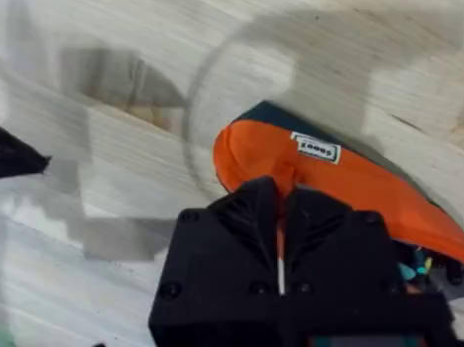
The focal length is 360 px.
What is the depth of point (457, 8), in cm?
26.9
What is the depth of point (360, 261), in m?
0.115
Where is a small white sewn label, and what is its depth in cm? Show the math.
Pixel: (324, 150)
Edges: (297, 142), (339, 155)
Size in pixels = sqrt((339 - 297)^2 + (155 - 142)^2) = 44 px
True size: about 3.2 cm
Distance from the camera = focal length * true size / size in pixels = 360 * 3.2 / 44 = 26.2 cm
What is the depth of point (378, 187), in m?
0.239
